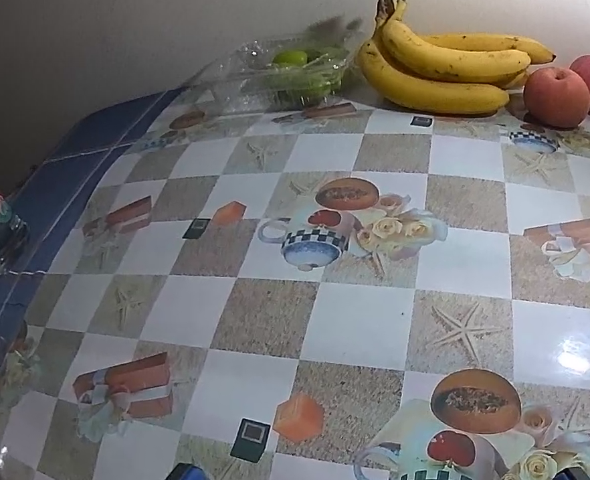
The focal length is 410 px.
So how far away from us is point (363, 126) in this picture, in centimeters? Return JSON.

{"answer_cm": 41.7}

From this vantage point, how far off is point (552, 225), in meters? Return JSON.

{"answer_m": 0.280}

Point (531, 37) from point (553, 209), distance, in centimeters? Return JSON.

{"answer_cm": 29.2}

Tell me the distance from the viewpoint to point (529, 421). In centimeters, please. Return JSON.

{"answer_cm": 18.8}

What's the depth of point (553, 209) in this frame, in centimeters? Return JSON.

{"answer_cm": 29.1}

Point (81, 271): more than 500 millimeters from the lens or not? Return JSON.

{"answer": false}

